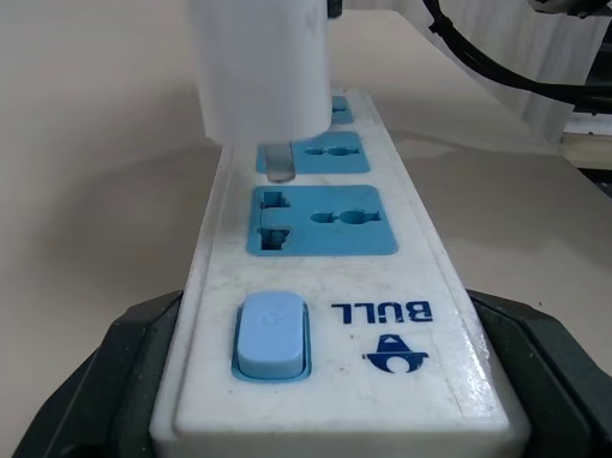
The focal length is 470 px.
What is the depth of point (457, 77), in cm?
35.4
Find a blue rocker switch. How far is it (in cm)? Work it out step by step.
Pixel: (271, 337)
Opposite edges: (234, 336), (309, 336)
Apparent size = 309 - 234 = 75 px
Real size ≈ 1.2 cm
Depth = focal length · real size / apparent size = 470 · 1.2 / 75 = 7.5 cm
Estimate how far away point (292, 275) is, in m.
0.096
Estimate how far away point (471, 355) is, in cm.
7.7
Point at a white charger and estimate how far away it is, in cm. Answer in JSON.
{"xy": [256, 61], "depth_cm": 7.3}
